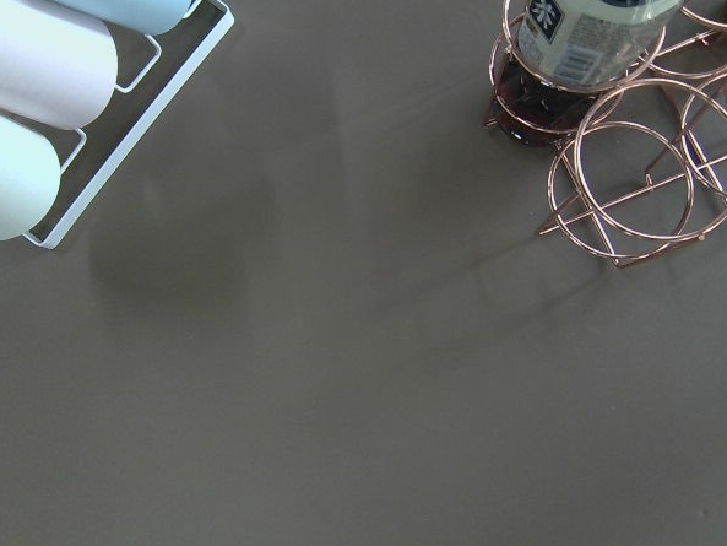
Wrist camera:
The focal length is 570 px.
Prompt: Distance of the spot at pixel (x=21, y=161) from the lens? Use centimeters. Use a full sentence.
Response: The spot at pixel (x=21, y=161) appears at a camera distance of 33.2 centimeters.

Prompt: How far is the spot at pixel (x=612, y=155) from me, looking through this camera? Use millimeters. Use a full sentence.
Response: The estimated depth of the spot at pixel (x=612, y=155) from the camera is 413 millimeters.

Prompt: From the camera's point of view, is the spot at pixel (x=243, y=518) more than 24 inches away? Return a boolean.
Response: false

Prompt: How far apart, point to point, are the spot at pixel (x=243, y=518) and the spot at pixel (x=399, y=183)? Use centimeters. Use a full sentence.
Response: A string stretched from the spot at pixel (x=243, y=518) to the spot at pixel (x=399, y=183) would measure 26.3 centimeters.

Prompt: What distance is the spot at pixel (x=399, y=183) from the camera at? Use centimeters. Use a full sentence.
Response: The distance between the lens and the spot at pixel (x=399, y=183) is 42.2 centimeters.

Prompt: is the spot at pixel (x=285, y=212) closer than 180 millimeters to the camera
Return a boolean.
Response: false

